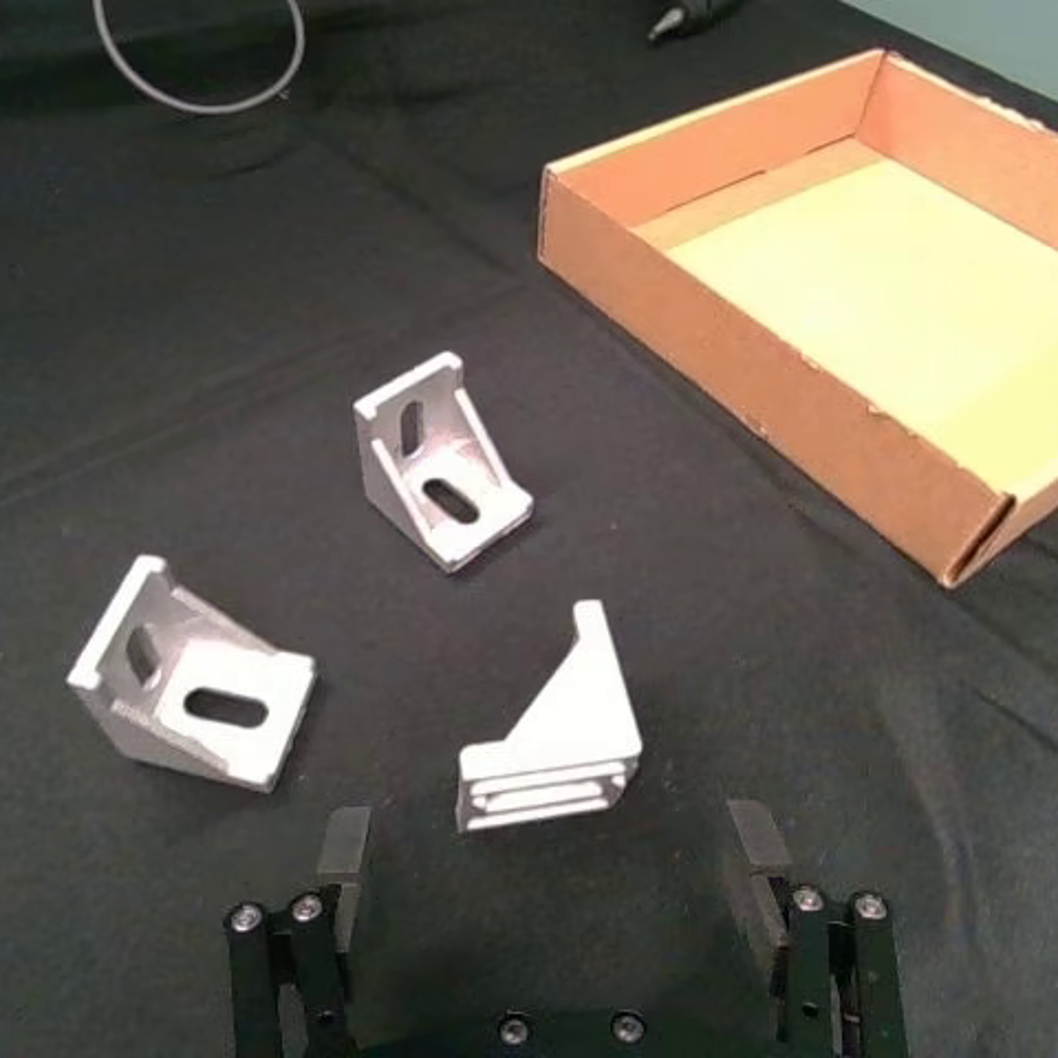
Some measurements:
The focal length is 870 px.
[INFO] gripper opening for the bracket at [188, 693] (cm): 3.9
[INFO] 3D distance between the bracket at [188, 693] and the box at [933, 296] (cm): 31.5
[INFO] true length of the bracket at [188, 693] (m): 0.055
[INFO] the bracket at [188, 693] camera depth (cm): 22.1
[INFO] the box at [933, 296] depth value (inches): 13.6
